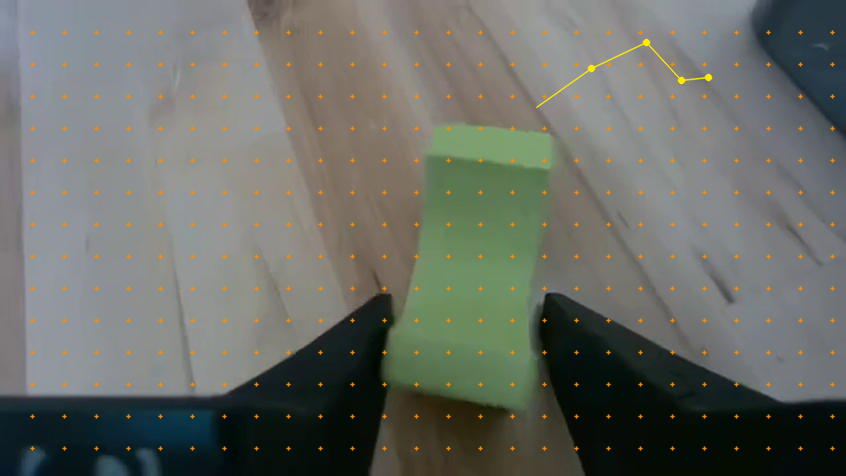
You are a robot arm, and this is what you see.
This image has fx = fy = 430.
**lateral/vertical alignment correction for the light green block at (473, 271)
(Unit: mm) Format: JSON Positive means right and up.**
{"right_mm": 0, "up_mm": 13}

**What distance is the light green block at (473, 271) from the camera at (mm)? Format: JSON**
{"answer_mm": 100}

